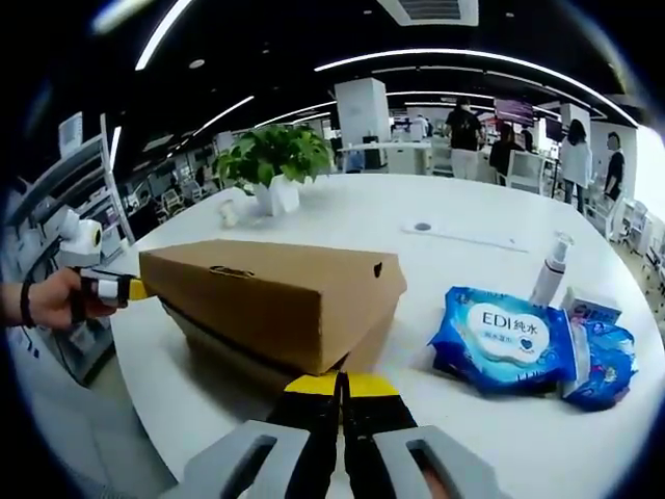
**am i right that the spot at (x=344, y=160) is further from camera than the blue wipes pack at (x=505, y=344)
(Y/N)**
Y

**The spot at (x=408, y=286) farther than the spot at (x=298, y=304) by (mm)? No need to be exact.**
219

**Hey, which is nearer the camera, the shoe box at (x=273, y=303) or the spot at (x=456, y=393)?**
shoe box at (x=273, y=303)

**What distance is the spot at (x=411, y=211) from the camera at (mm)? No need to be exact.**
555

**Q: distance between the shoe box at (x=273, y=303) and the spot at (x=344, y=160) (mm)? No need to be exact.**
4388

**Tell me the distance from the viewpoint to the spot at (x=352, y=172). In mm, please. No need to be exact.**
3904

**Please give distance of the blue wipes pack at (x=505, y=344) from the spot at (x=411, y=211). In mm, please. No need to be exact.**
450

